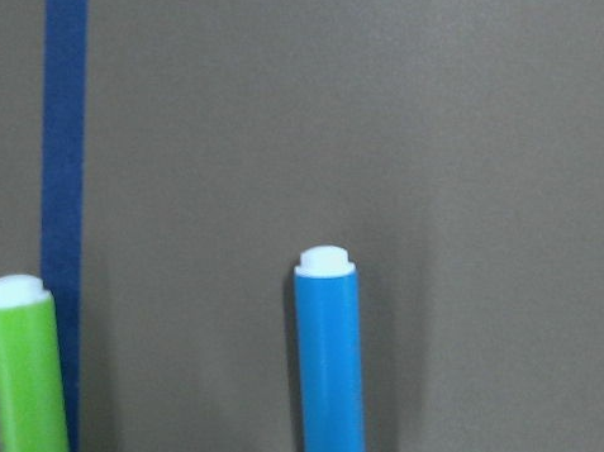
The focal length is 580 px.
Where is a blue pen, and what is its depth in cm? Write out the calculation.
Location: (327, 294)
Edge pixels: (302, 395), (361, 392)
Size in pixels = sqrt((361 - 302)^2 + (395 - 392)^2) = 59 px
Physical size ≈ 1.5 cm
Distance = focal length * physical size / size in pixels = 580 * 1.5 / 59 = 14.7 cm
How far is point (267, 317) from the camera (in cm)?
15.6
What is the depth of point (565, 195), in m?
0.160
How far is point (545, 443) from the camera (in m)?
0.165
